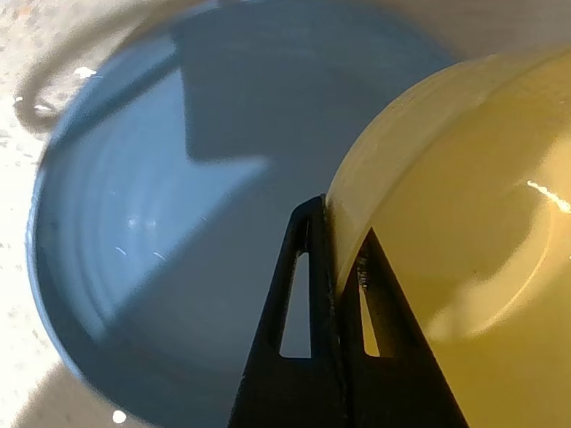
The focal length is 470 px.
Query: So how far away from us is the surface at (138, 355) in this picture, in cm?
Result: 21.5 cm
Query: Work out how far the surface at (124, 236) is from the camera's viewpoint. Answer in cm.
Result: 20.8 cm
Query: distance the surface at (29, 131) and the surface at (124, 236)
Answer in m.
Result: 0.057 m
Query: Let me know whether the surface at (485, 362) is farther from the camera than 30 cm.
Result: No
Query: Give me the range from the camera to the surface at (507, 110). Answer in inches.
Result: 5.6 in
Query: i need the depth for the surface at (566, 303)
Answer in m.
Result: 0.157 m
